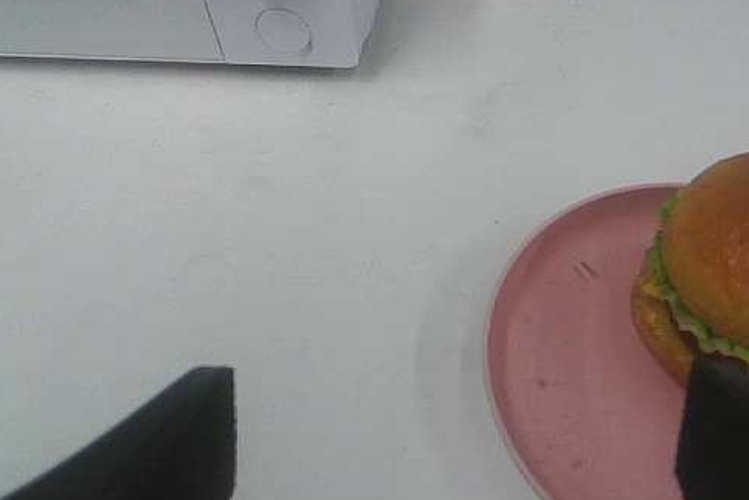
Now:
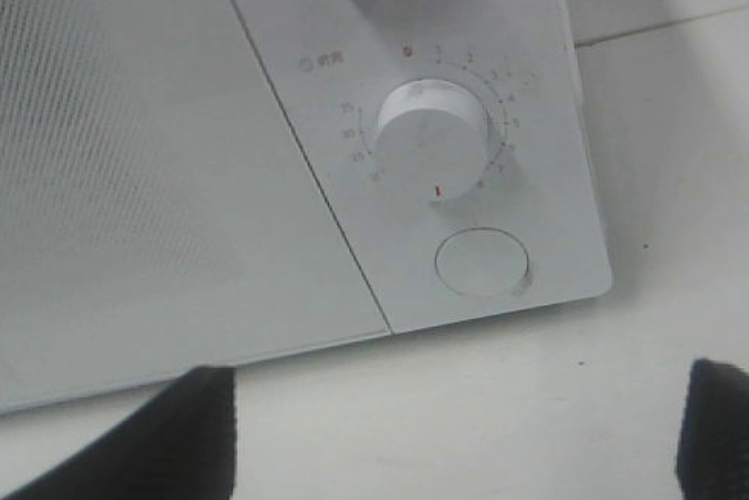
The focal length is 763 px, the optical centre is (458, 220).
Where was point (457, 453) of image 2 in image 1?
[247, 133]
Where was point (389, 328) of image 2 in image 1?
[224, 59]
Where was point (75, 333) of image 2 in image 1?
[22, 13]
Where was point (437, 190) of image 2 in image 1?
out of view
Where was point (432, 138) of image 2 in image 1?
out of view
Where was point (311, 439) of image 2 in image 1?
[165, 111]
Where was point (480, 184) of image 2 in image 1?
out of view
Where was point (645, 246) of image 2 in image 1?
[394, 49]
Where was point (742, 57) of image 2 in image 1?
out of view
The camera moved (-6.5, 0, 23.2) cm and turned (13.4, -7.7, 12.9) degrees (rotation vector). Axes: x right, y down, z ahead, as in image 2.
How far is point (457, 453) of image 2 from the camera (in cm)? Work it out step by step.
Same point in image 1: (247, 133)
Lens distortion: small
Without the rotation = (247, 133) rotated by (-13.4, 7.7, -12.9) degrees = (359, 348)
Parallax in y = 348 - 453 = -105 px
Pixels from centre = 348 - 220 = 128 px
Depth = (focal length * move down - pixels from centre * move ahead) / parallax = (763 * 0 - 128 * 23.2) / (-105) = (0 - 2969.6) / (-105) = -2969.6 / (-105) = 28.3 cm
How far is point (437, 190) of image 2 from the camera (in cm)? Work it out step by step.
Same point in image 1: out of view, so can't triangulate
Estimated depth ~ 24.9 cm
